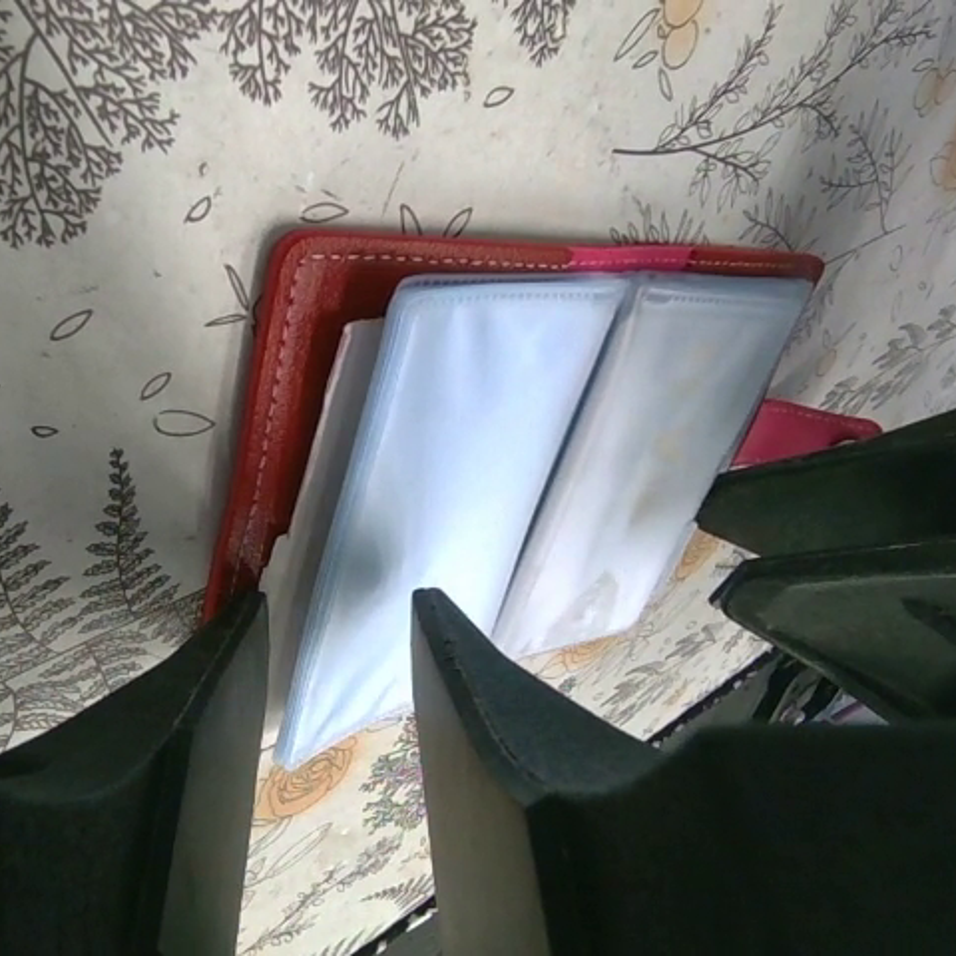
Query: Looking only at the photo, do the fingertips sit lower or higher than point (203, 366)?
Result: Lower.
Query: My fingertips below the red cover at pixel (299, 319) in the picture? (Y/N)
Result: Y.
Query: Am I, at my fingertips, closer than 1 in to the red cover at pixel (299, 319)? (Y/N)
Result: N.
